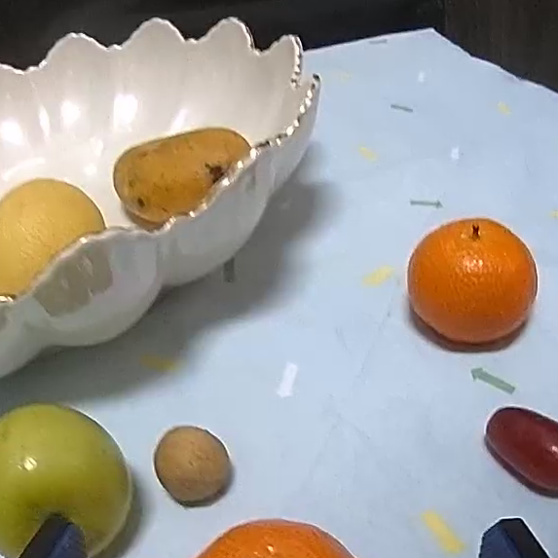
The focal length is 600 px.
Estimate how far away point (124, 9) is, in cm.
47.8
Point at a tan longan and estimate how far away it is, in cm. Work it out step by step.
Location: (194, 465)
Edge pixels: (165, 432), (219, 498)
Apparent span = √((219 - 165)² + (498 - 432)²) = 85 px
Physical span ≈ 2.5 cm
Depth = focal length × physical span / apparent span = 600 × 2.5 / 85 = 17.6 cm
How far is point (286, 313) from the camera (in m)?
0.23
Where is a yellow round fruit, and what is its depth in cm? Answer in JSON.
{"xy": [41, 236], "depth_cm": 20.4}
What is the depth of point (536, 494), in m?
0.16
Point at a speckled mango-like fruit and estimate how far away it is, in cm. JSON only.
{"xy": [182, 174], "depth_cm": 24.5}
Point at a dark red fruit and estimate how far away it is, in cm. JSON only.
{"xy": [535, 452], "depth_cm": 15.8}
